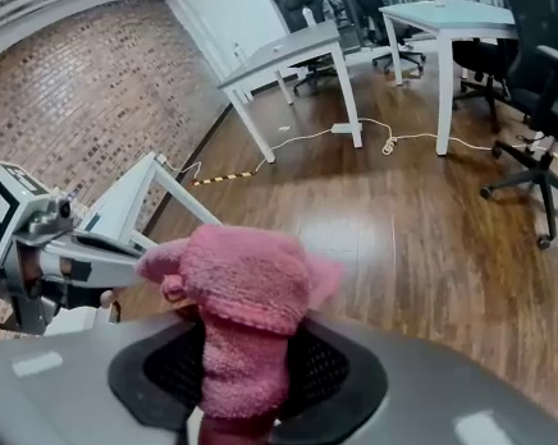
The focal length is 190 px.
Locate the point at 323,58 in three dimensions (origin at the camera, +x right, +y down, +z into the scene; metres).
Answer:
(0.628, -2.070, 1.994)

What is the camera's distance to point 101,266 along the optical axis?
12.4 centimetres

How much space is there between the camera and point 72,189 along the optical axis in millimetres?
1114

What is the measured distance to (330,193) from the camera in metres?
1.196

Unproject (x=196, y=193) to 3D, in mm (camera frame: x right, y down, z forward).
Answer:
(-854, -298, 1877)

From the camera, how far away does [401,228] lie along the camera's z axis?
90.5cm

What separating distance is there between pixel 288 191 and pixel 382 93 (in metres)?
1.386

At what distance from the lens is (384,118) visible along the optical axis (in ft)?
4.488

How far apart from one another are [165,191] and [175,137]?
2.374ft

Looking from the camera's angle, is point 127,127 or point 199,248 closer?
point 199,248

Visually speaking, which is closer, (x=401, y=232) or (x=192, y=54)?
(x=401, y=232)

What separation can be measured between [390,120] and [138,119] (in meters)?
2.471

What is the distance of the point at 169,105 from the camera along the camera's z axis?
196.4cm

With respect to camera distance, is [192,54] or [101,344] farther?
[192,54]

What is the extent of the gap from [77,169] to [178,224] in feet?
3.619

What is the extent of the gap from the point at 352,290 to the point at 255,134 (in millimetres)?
1239

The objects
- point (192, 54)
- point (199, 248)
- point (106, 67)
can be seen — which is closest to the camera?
point (199, 248)

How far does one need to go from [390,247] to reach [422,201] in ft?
1.057

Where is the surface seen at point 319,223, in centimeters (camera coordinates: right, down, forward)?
(23.2, 0.4, 111.7)

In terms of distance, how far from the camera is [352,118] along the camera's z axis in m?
1.131

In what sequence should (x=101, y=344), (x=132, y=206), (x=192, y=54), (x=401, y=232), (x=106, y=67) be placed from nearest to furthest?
(x=101, y=344) → (x=132, y=206) → (x=401, y=232) → (x=106, y=67) → (x=192, y=54)

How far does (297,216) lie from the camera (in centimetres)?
120.3

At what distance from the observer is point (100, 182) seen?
134.6 cm
